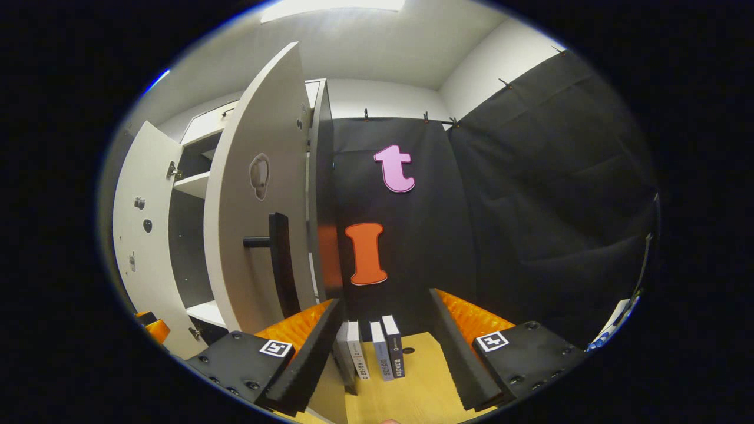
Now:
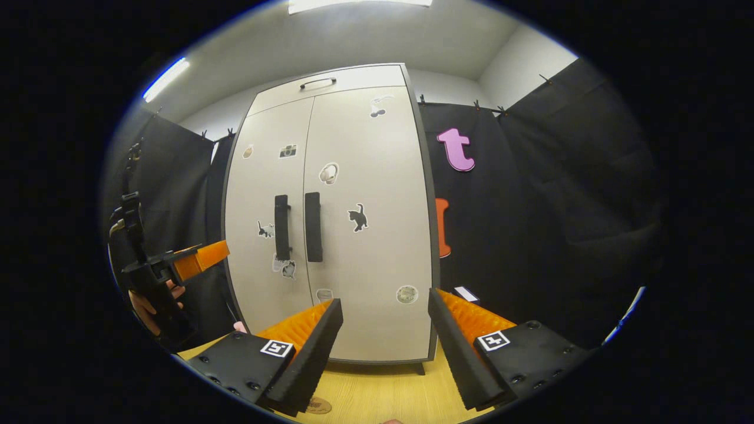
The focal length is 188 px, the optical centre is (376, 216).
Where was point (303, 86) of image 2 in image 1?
[224, 114]
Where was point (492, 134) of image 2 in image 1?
[438, 149]
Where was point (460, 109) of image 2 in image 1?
[406, 122]
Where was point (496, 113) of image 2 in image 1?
[447, 125]
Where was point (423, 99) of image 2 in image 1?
[366, 113]
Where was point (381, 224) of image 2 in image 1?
hidden
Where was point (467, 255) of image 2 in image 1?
[404, 281]
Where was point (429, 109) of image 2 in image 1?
[371, 125]
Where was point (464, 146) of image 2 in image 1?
[404, 164]
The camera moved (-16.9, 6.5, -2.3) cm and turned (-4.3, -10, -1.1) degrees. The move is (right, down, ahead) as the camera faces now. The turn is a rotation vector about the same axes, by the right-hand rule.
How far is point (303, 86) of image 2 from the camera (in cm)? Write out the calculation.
In image 1: (224, 114)
Lens distortion: too large to triangulate
Estimated depth ≈ 41.6 cm
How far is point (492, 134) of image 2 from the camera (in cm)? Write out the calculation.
In image 1: (438, 149)
Lens distortion: too large to triangulate
Estimated depth ≈ 83.3 cm
